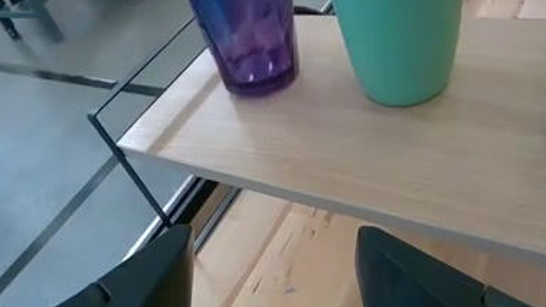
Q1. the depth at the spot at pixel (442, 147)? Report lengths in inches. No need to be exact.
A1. Measured from the camera, the spot at pixel (442, 147) is 11 in away.

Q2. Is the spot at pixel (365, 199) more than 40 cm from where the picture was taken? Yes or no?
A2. no

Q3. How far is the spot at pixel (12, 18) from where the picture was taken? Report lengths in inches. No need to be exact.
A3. Looking through the camera, the spot at pixel (12, 18) is about 132 in away.

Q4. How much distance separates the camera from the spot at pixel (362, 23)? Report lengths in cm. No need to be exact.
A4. From the lens, the spot at pixel (362, 23) is about 27 cm away.

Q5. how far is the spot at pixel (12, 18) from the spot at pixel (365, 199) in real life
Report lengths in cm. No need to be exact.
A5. From the spot at pixel (365, 199) to the spot at pixel (12, 18) it is 382 cm.

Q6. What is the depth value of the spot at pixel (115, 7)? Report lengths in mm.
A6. The spot at pixel (115, 7) has a depth from the camera of 3259 mm.

